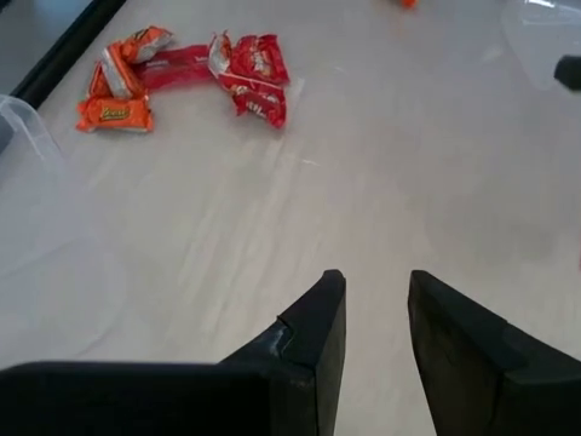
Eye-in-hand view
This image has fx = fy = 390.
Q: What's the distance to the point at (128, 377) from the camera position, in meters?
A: Depth: 0.036m.
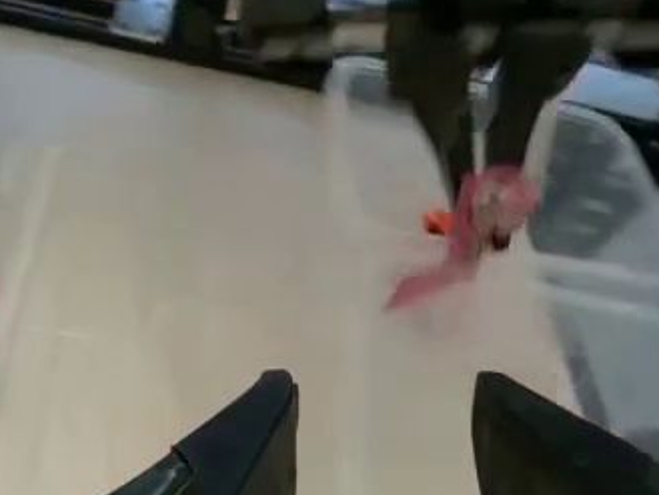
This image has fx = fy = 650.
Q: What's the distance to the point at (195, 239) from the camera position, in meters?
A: Depth: 0.538m.
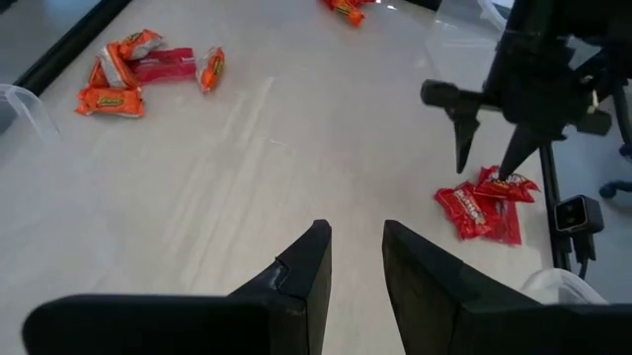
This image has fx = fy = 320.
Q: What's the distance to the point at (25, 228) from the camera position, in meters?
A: Depth: 0.335m.
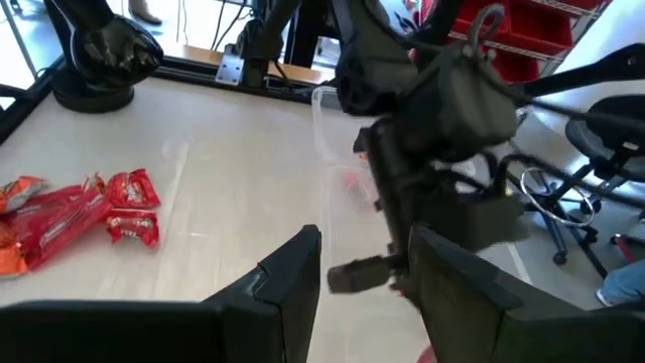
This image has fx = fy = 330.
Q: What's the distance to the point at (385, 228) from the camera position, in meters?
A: Depth: 0.583m.
